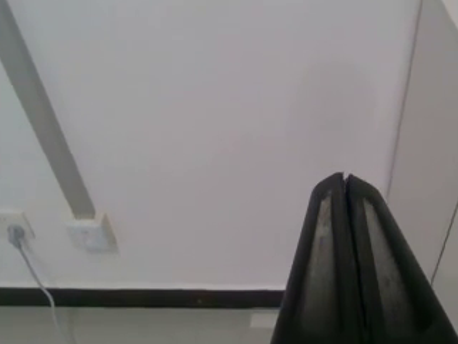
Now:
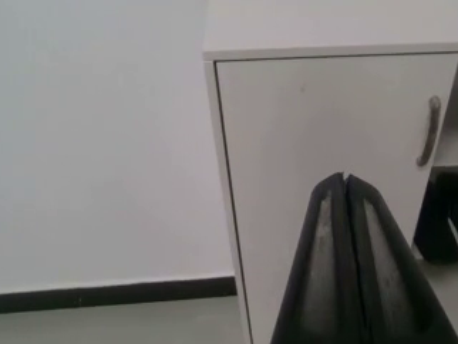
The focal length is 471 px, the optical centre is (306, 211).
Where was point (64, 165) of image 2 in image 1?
[220, 170]
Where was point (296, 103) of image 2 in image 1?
out of view
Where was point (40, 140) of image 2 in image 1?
[204, 144]
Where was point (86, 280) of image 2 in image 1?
[211, 282]
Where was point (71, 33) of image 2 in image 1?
[261, 41]
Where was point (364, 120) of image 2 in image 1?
out of view
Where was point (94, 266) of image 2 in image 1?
[222, 269]
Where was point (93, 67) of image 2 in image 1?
[273, 76]
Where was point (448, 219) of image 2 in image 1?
out of view
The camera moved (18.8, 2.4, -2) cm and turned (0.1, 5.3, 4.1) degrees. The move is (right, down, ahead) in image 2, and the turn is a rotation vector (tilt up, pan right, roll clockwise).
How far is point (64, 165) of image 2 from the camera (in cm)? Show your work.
Match in image 1: (220, 170)
Lens distortion: small
Without the rotation = (220, 170) rotated by (-0.1, -5.3, -4.1) degrees = (171, 178)
Parallax in x = 171 - 64 = 107 px
Pixels from centre = 171 - 306 = -135 px
Depth = (focal length * move right - pixels from centre * move ahead) / parallax = (471 * 18.8 - (-135) * (-2)) / 107 = (8854.8 - 270) / 107 = 8584.8 / 107 = 80.2 cm
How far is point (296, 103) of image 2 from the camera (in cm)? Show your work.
Match in image 1: out of view, so can't triangulate
Depth by eye: about 44.3 cm
